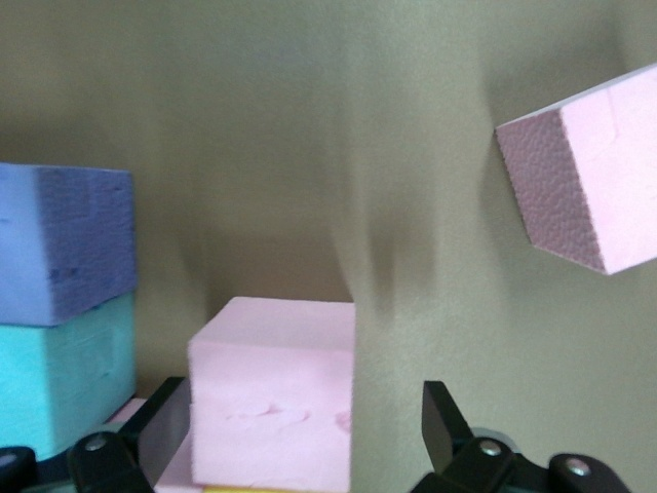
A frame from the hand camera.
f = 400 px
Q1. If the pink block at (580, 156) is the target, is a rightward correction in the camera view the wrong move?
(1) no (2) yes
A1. 1

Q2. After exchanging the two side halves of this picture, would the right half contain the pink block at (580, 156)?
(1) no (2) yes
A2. 1

